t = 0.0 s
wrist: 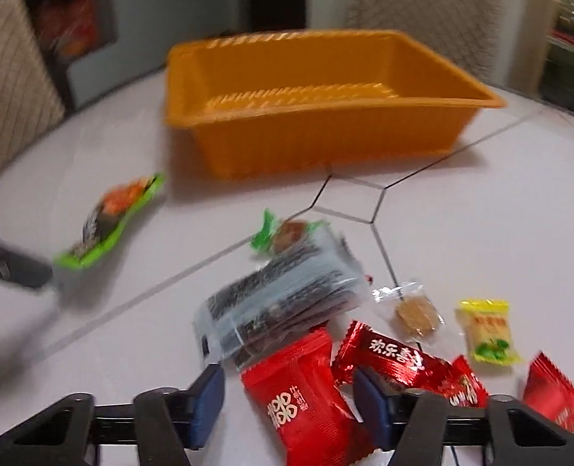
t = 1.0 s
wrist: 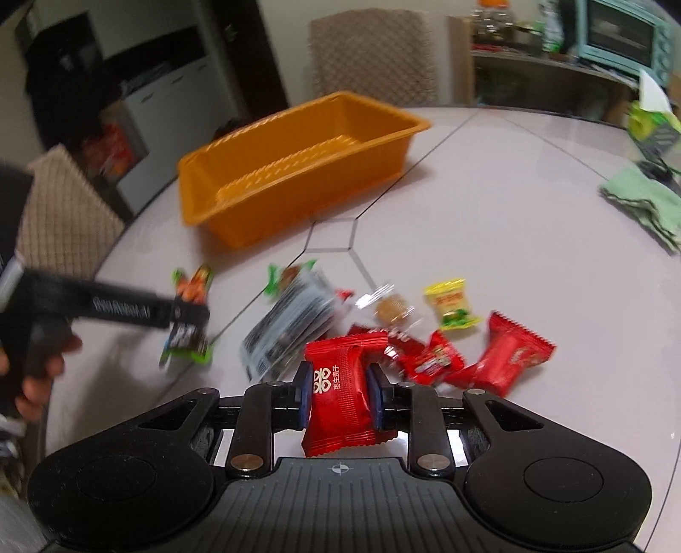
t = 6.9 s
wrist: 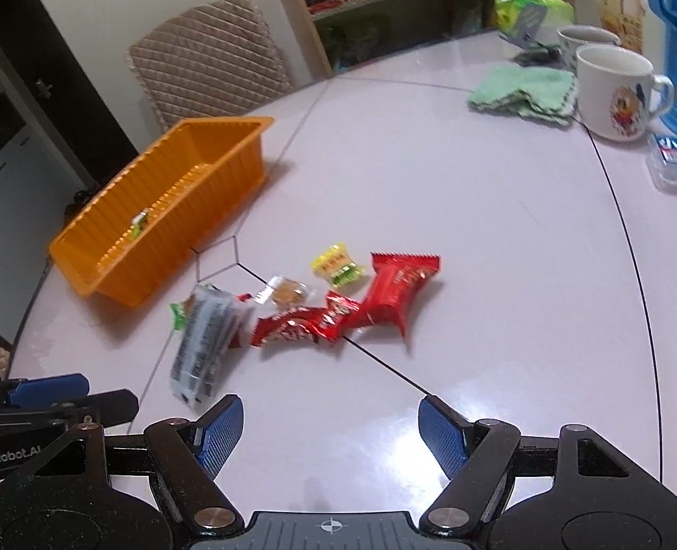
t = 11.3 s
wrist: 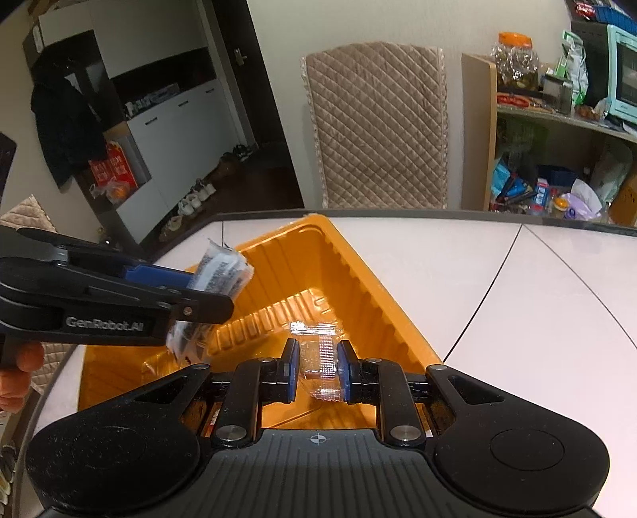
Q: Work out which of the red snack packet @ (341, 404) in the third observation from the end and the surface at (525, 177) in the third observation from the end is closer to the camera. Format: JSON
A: {"result": "red snack packet @ (341, 404) in the third observation from the end"}
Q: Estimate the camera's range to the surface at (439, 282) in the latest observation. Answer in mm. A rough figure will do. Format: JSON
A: {"result_mm": 279}
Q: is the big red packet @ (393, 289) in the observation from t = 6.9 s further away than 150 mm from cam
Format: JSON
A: {"result": true}
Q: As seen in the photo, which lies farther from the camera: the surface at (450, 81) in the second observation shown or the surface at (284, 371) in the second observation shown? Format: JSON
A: {"result": "surface at (450, 81) in the second observation shown"}
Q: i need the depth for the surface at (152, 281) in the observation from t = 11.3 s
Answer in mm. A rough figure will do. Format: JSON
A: {"result_mm": 169}
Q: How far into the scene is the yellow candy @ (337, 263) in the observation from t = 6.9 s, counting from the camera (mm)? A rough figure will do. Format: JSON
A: {"result_mm": 308}
